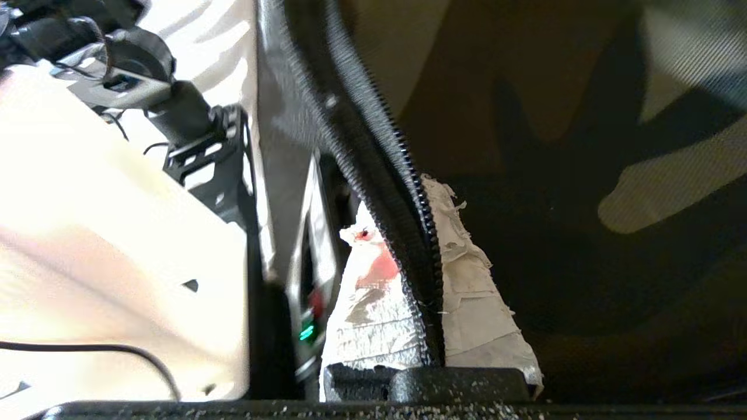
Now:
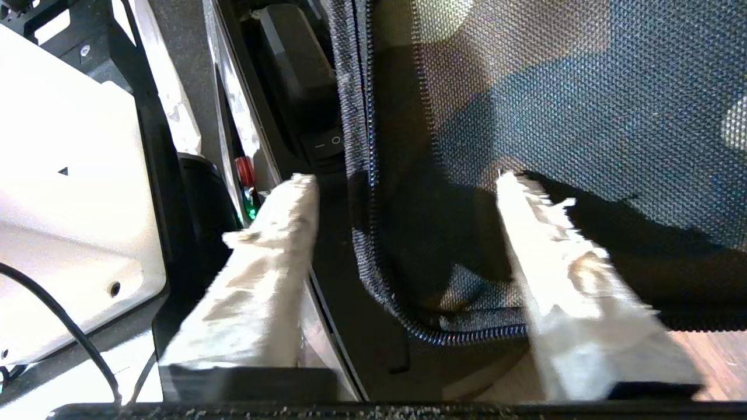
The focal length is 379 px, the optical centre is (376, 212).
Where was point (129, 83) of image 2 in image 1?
[246, 225]
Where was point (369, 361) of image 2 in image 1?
out of view
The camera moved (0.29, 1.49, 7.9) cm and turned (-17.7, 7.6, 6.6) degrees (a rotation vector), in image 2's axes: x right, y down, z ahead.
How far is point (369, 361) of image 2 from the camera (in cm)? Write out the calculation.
Match in image 1: out of view, so can't triangulate
Depth ~ 23.5 cm
